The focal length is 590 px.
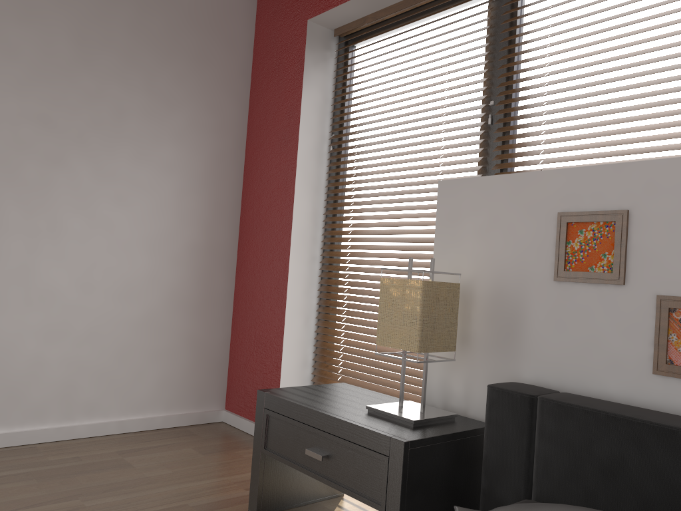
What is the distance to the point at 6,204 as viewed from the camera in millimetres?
2538

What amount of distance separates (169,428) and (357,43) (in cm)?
219

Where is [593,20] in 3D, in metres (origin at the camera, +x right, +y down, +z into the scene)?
(0.88, -0.82, 2.05)

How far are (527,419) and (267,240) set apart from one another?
1.82 meters

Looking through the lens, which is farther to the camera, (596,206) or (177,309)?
(177,309)

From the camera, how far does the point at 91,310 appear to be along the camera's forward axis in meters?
2.77

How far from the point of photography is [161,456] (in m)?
2.56

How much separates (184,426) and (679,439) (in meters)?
2.42

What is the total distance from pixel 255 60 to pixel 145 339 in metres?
1.62

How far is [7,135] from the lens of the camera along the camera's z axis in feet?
8.31

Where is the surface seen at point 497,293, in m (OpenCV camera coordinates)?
(0.50, 0.12, 1.87)

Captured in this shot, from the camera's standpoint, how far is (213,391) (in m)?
3.20

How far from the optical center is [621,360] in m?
1.56

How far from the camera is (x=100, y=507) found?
199 centimetres

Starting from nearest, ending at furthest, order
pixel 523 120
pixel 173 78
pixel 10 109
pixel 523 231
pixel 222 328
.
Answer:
1. pixel 523 231
2. pixel 523 120
3. pixel 10 109
4. pixel 173 78
5. pixel 222 328

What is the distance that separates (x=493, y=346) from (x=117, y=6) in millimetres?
2351

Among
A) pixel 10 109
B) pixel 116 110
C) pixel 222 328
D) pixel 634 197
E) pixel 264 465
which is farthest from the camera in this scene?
pixel 222 328

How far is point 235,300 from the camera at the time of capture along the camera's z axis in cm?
326

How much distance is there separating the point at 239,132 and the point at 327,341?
127 cm

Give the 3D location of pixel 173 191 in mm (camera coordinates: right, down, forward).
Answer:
(-859, -329, 3027)

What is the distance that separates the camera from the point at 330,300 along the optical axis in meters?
2.94

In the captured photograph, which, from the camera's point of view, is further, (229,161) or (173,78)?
(229,161)

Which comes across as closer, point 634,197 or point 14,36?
point 634,197
